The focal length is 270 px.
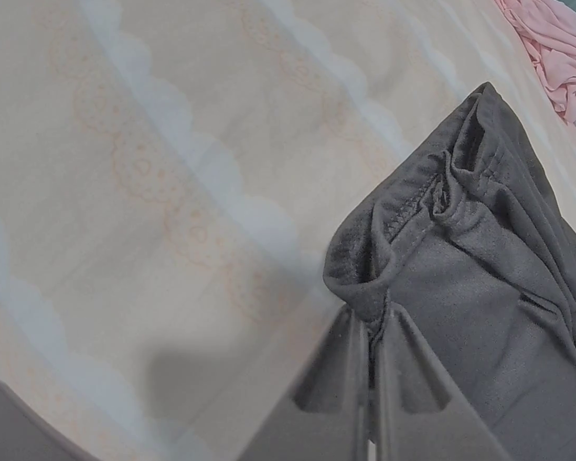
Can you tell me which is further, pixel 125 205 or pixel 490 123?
pixel 490 123

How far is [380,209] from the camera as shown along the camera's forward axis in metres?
0.105

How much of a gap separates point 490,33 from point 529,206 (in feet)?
0.684

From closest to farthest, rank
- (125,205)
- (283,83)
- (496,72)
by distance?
1. (125,205)
2. (283,83)
3. (496,72)

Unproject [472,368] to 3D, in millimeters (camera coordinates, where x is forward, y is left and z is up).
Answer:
(110, -83, -73)

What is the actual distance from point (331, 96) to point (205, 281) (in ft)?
0.301

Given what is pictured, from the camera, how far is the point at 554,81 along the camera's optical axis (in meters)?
0.180

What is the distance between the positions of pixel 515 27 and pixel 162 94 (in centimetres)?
39.5

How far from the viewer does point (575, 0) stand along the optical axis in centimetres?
47.0

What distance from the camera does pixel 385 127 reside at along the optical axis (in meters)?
0.121

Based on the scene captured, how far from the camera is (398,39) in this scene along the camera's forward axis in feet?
0.422

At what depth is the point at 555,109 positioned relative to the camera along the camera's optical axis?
196 mm

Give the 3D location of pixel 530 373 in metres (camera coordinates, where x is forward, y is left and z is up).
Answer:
(0.118, -0.135, -0.098)

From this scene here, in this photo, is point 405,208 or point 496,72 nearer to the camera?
point 405,208

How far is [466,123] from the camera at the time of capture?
109 millimetres

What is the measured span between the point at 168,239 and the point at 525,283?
0.543 ft

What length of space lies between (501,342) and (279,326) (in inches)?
4.61

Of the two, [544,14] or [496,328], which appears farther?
[544,14]

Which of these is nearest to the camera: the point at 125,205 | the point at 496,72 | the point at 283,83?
the point at 125,205

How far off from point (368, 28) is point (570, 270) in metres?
0.195

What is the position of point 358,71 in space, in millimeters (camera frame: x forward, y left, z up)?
(119, -32, 80)

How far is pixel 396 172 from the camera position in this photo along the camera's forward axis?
0.382 ft

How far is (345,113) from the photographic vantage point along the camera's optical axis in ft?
0.379
